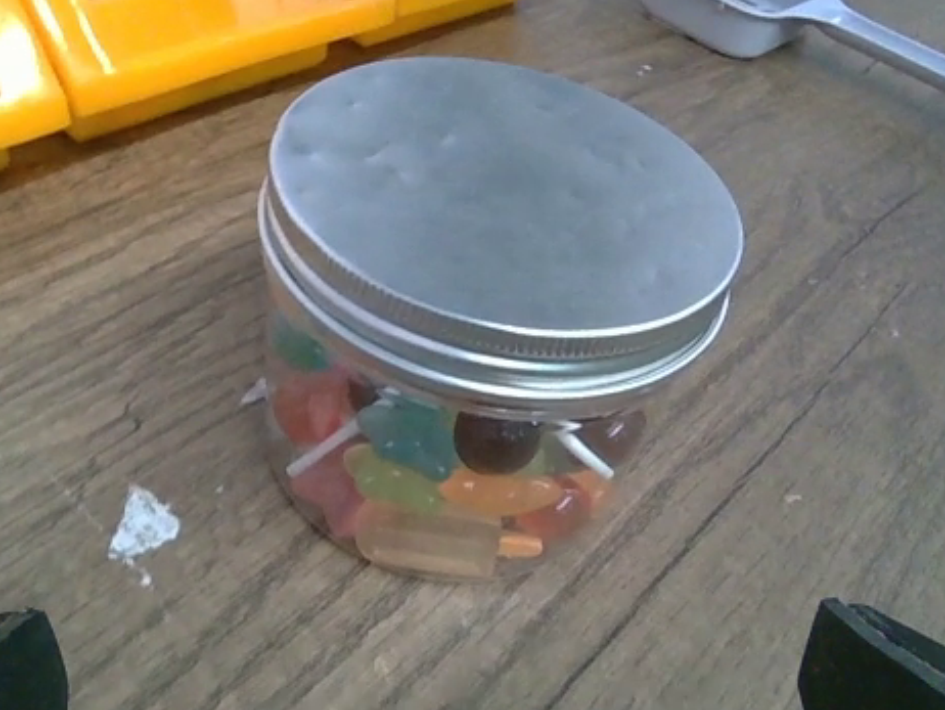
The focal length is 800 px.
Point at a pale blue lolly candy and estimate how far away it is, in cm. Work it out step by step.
Location: (408, 432)
Endpoints: (360, 412), (454, 453)
Apparent size = √((454 − 360)² + (453 − 412)²) = 103 px
Real size ≈ 1.8 cm
Depth = focal length × real size / apparent size = 800 × 1.8 / 103 = 14.0 cm
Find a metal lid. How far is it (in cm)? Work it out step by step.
Location: (512, 246)
Endpoints: (266, 182), (726, 287)
Apparent size = √((726 − 266)² + (287 − 182)²) = 472 px
Real size ≈ 7.4 cm
Depth = focal length × real size / apparent size = 800 × 7.4 / 472 = 12.5 cm
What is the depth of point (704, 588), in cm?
16.6
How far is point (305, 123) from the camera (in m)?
0.138
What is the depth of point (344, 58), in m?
0.308
